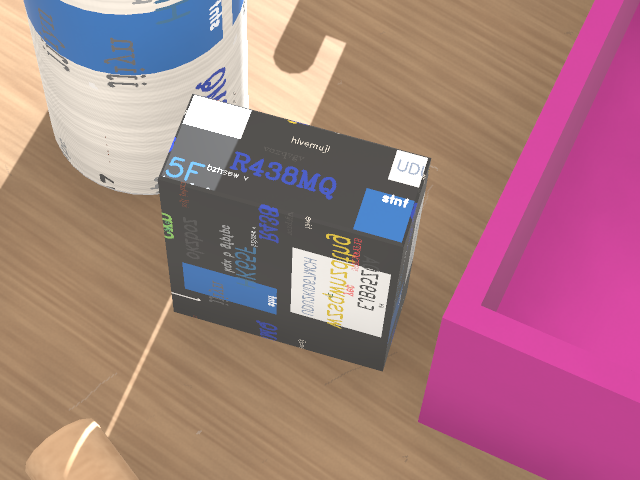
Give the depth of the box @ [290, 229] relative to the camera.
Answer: The box @ [290, 229] sits about 418 millimetres away.
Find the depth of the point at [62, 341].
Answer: Roughly 484 millimetres.
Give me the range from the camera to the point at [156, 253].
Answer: It's roughly 499 millimetres from the lens.
